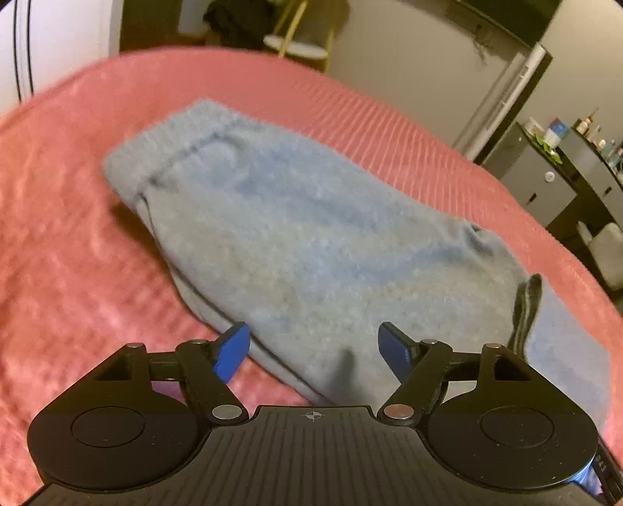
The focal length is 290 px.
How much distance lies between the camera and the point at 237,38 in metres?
1.390

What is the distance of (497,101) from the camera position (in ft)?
4.271

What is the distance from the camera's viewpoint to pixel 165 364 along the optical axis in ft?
0.269

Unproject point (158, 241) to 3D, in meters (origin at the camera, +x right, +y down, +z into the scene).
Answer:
(-0.102, -0.010, 0.176)

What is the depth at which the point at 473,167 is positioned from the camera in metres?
0.494

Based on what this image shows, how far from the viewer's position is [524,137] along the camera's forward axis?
1.115 meters

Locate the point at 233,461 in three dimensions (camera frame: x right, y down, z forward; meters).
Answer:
(-0.016, 0.041, 0.047)

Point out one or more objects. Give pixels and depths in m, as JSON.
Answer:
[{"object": "bed", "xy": [70, 273], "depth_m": 0.165}]

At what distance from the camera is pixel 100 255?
0.602 feet

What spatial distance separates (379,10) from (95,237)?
195.3 centimetres

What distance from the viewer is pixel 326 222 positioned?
10.60 inches

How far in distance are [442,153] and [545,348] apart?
374 millimetres

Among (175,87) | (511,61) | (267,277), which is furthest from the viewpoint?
(511,61)

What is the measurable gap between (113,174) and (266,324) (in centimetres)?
16.2

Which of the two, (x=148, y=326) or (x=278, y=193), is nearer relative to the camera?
(x=148, y=326)

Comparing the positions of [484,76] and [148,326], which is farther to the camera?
[484,76]

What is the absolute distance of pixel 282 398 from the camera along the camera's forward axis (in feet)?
0.574

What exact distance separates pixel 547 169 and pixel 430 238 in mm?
1381
